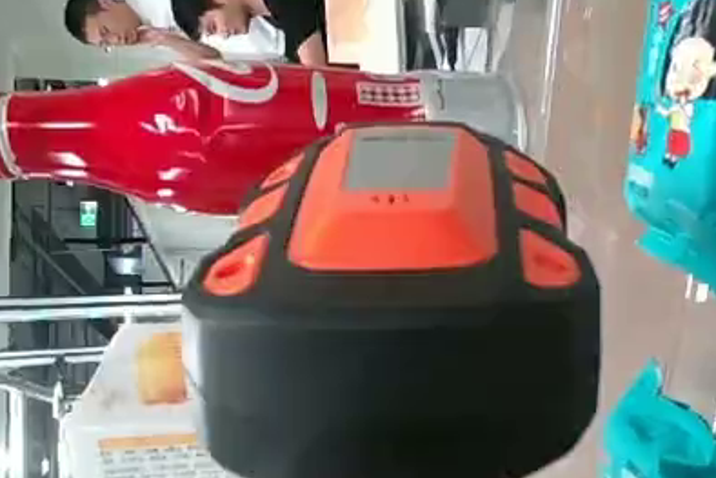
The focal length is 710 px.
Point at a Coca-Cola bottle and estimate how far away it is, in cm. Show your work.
Pixel: (189, 135)
Endpoints: (225, 62), (225, 213)
Apparent span = 213 - 62 = 151 px
Actual span ~ 4.9 cm
Distance = focal length * actual span / apparent span = 710 * 4.9 / 151 = 23.0 cm
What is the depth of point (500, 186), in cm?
11.1
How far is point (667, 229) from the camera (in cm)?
21.4
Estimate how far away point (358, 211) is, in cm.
9.8
